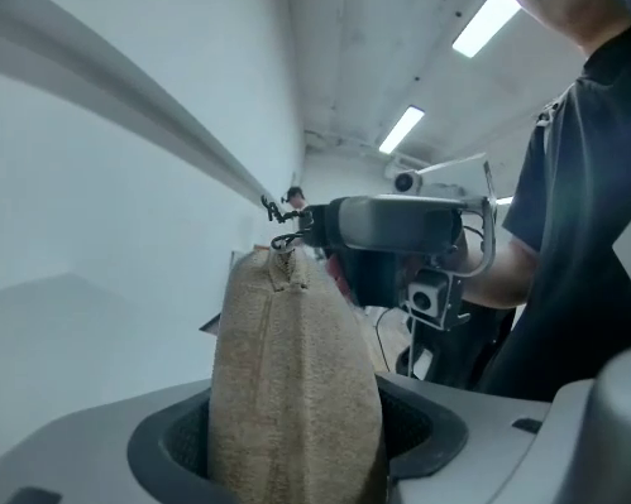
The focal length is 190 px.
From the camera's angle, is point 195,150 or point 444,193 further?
point 195,150

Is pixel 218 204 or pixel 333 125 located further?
pixel 333 125

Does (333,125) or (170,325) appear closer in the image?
(170,325)

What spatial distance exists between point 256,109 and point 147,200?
122.7 cm

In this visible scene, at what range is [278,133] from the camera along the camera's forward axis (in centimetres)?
224.8

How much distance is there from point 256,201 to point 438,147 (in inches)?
145.42

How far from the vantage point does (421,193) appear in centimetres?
16.5

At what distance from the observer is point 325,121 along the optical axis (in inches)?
134.42

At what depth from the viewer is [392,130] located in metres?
2.717

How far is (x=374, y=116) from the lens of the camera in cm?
298.5

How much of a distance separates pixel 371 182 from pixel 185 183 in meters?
4.443

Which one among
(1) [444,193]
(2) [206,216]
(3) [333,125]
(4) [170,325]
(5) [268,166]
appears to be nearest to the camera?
(1) [444,193]

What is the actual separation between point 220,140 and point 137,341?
4.048 feet

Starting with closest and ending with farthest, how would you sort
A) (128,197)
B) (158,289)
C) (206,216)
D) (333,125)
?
(128,197) < (158,289) < (206,216) < (333,125)

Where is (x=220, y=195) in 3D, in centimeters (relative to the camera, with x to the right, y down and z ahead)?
(-81.6, -52.0, 155.3)

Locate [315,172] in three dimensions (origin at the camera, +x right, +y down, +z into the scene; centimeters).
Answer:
(2.0, -201.9, 477.2)

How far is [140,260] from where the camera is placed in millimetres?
779

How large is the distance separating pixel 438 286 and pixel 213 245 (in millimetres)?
1763

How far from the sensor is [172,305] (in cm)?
108.7

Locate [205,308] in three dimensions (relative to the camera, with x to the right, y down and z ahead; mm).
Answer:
(-1044, 524, 1586)

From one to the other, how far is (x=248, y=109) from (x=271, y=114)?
59.2 centimetres

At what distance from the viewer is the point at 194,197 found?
1.180 m

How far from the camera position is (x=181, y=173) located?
0.992 metres
